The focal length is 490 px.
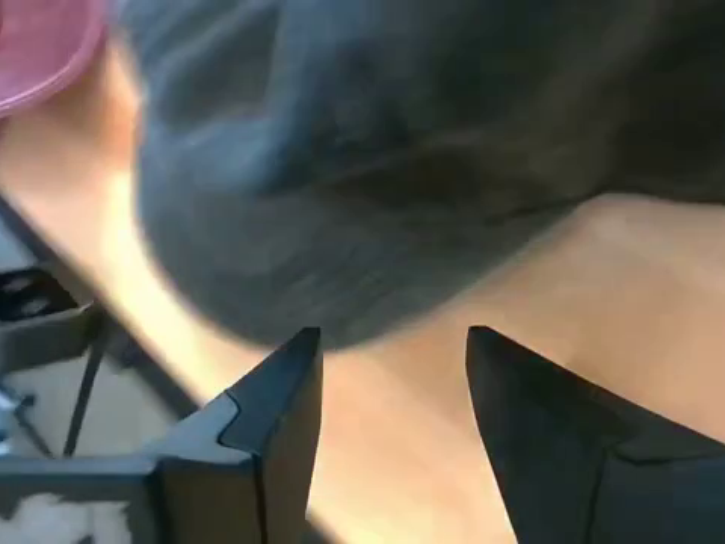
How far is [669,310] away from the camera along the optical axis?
0.118 m

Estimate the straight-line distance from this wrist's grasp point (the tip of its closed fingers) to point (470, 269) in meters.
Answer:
0.043

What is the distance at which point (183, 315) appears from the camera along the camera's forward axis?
0.694 ft

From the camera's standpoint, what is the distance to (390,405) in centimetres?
16.1

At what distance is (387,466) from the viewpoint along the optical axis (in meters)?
0.164

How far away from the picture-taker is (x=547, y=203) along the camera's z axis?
12.7 centimetres

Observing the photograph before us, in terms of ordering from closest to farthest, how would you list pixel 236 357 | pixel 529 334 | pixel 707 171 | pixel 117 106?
pixel 707 171, pixel 529 334, pixel 236 357, pixel 117 106

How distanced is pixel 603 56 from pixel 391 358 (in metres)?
0.101

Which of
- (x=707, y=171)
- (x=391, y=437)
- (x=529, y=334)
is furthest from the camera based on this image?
(x=391, y=437)

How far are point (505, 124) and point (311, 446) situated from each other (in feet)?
0.282

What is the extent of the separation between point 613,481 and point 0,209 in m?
0.351

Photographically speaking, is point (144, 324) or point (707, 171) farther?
point (144, 324)

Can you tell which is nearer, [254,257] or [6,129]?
[254,257]

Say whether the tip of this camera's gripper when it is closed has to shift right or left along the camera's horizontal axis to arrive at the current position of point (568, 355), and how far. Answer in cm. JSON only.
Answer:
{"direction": "right", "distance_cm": 4.5}

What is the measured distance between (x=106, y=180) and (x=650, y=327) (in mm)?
231

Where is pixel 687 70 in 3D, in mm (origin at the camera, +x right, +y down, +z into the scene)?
(71, -44, 106)

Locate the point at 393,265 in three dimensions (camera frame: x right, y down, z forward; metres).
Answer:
(0.009, -0.002, 0.146)

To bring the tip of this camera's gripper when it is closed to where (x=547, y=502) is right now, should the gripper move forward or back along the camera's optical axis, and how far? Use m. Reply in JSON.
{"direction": "back", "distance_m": 0.036}

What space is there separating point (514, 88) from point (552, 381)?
0.072m

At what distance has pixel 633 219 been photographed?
0.395ft

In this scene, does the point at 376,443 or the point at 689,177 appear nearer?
the point at 689,177

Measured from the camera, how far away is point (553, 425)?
0.071m

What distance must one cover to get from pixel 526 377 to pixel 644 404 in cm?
6.2

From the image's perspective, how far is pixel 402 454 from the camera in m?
0.160

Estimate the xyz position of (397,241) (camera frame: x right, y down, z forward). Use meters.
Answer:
(0.010, -0.009, 0.143)

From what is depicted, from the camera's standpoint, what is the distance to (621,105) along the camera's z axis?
11.2 cm

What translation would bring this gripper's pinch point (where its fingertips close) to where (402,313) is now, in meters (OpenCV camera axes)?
(0.003, -0.006, 0.042)
